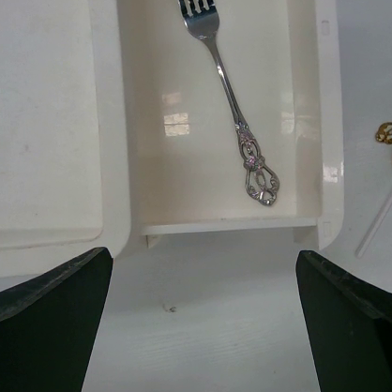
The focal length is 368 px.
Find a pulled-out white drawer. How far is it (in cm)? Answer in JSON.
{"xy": [326, 125], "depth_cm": 22.1}
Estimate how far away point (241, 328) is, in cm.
44.1
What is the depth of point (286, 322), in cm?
43.9
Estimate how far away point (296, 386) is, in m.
0.437
